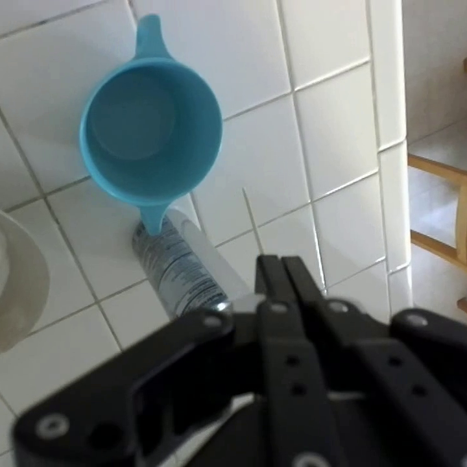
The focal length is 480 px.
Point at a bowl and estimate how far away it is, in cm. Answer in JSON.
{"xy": [152, 133], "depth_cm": 37.0}
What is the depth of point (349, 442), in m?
0.08
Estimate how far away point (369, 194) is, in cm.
47.9
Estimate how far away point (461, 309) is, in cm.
222.7
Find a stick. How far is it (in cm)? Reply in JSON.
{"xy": [252, 221], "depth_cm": 44.2}
